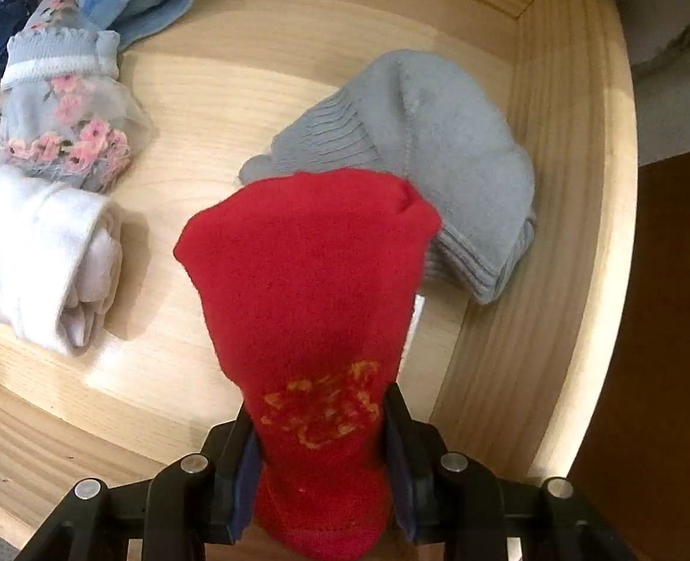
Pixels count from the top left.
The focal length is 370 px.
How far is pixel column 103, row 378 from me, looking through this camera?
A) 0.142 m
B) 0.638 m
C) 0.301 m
A)
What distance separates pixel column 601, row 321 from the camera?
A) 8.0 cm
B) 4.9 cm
A)
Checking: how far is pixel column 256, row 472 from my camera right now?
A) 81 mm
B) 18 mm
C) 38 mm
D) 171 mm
A)
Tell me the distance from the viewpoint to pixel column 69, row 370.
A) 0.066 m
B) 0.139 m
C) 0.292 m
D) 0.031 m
B)
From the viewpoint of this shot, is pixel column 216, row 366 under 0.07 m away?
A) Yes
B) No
B)
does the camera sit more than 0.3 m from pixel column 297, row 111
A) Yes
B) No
B)
